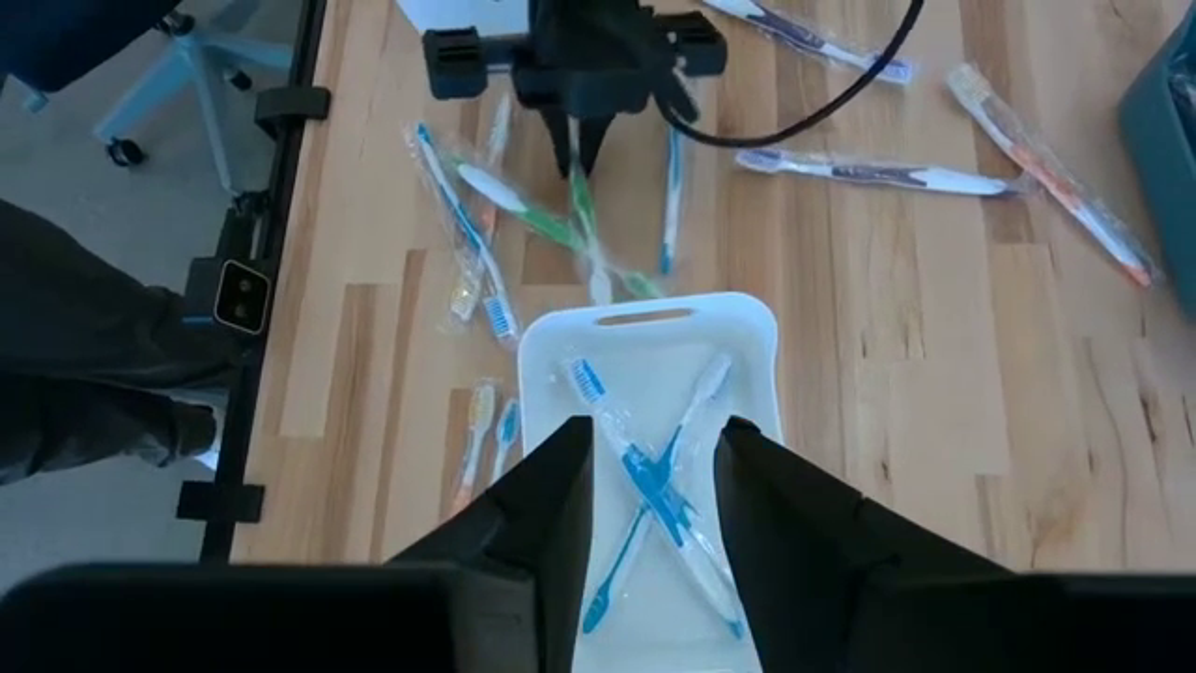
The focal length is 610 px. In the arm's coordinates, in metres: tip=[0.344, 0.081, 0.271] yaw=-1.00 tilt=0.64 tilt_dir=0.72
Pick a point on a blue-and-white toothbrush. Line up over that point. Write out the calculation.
Blue-and-white toothbrush: pixel (666, 503)
Going straight down, the gripper lands at: (663, 491)
Error right in the image: about 0.002 m
Error up in the image: about -0.007 m
Image right, in the arm's axes = (cos(yaw), sin(yaw)) = (cos(-1.00), sin(-1.00)) = (0.540, -0.841)
Image up, in the arm's axes = (-sin(yaw), cos(yaw)) = (0.841, 0.540)
Move = error right * image right + error up * image up = 0.002 * (0.540, -0.841) + (-0.007) * (0.841, 0.540) = (-0.005, -0.005) m
Goal = tip + move = (0.344, 0.081) + (-0.005, -0.005) = (0.339, 0.076) m
Length of the move = sqrt((-0.005)^2 + (-0.005)^2) = 0.007 m
Lined up before moving (within 0.02 m)? 0.007 < 0.02, so yes
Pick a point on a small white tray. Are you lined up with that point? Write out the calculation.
Small white tray: pixel (649, 343)
Going straight down, the gripper lands at: (663, 491)
Error right in the image: about -0.006 m
Error up in the image: about 0.088 m
Image right, in the arm's axes = (cos(yaw), sin(yaw)) = (cos(-1.00), sin(-1.00)) = (0.540, -0.841)
Image up, in the arm's axes = (-sin(yaw), cos(yaw)) = (0.841, 0.540)
Move = error right * image right + error up * image up = -0.006 * (0.540, -0.841) + 0.088 * (0.841, 0.540) = (0.071, 0.053) m
Goal = tip + move = (0.344, 0.081) + (0.071, 0.053) = (0.415, 0.134) m
Length of the move = sqrt(0.071^2 + 0.053^2) = 0.089 m
Lined up (within 0.02 m)? 0.089 >= 0.02, so no
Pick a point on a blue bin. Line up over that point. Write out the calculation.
Blue bin: pixel (1155, 139)
Going straight down, the gripper lands at: (663, 491)
Error right in the image: about 0.304 m
Error up in the image: about 0.207 m
Image right, in the arm's axes = (cos(yaw), sin(yaw)) = (cos(-1.00), sin(-1.00)) = (0.540, -0.841)
Image up, in the arm's axes = (-sin(yaw), cos(yaw)) = (0.841, 0.540)
Move = error right * image right + error up * image up = 0.304 * (0.540, -0.841) + 0.207 * (0.841, 0.540) = (0.338, -0.144) m
Goal = tip + move = (0.344, 0.081) + (0.338, -0.144) = (0.682, -0.063) m
Length of the move = sqrt(0.338^2 + (-0.144)^2) = 0.367 m
Lined up before moving (within 0.02 m)? 0.367 >= 0.02, so no
